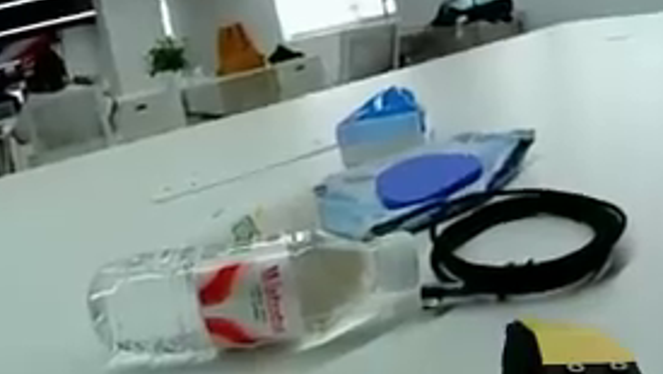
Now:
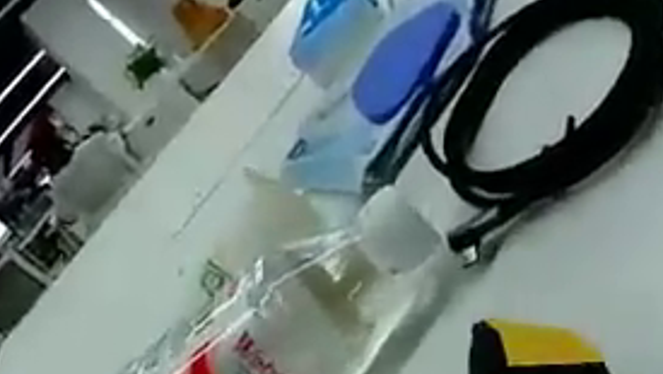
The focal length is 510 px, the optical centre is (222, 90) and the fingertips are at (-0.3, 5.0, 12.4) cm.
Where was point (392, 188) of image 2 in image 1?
[411, 234]
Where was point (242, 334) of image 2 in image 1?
[273, 265]
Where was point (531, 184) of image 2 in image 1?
[487, 282]
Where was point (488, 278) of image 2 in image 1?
[433, 323]
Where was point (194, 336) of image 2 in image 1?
[228, 253]
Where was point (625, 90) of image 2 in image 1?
[573, 261]
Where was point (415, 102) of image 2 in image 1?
[425, 207]
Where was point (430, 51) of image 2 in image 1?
[451, 182]
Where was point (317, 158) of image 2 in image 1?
[334, 204]
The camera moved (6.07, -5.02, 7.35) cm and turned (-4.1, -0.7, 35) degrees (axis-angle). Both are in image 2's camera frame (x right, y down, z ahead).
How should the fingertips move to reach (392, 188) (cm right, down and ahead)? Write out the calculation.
In image 1: (411, 234)
Lens distortion: large, but it has little effect on this depth
Without the rotation = (411, 234) rotated by (4.1, 0.7, -35) degrees = (454, 63)
Shift in y = 63 − 188 = -125 px
Pixels from centre = 63 − 90 = -27 px
Depth = (focal length × move down − pixels from centre × move ahead) / shift = (510 × (-5.02) − (-27) × 7.35) / (-125) = (-2560.2 − (-198.45)) / (-125) = -2361.75 / (-125) = 18.9 cm
Right of the camera ≈ 6.6 cm
Down from the camera ≈ 3.8 cm
Offset = (right, down, depth) − fingertips = (6.6, 3.8, 18.9) − (-0.3, 5.0, 12.4) = (6.9, -1.2, 6.5) cm
Would the fingertips close on that exact spot? no
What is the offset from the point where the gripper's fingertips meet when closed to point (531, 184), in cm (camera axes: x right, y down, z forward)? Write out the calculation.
In image 1: (487, 282)
Lens distortion: too large to triangulate
Depth by eye ≈ 16.4 cm
Right of the camera ≈ 11.6 cm
Down from the camera ≈ 3.5 cm
Offset = (right, down, depth) − fingertips = (11.6, 3.5, 16.4) − (-0.3, 5.0, 12.4) = (11.9, -1.5, 4.0) cm
Would the fingertips close on that exact spot? no
